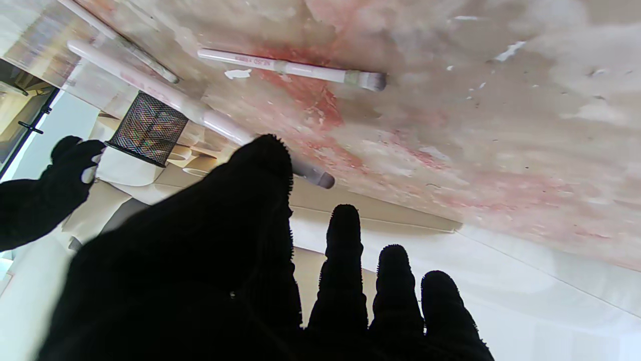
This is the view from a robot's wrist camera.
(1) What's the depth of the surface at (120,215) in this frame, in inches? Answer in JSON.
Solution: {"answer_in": 30.3}
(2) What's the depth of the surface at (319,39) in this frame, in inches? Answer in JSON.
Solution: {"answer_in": 6.6}
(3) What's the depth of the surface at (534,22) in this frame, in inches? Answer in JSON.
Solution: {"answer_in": 4.3}
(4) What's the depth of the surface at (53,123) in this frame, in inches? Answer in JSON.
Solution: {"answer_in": 47.3}
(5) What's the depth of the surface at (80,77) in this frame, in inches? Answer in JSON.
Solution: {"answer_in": 19.6}
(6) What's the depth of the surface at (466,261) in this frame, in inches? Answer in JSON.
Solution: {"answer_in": 17.8}
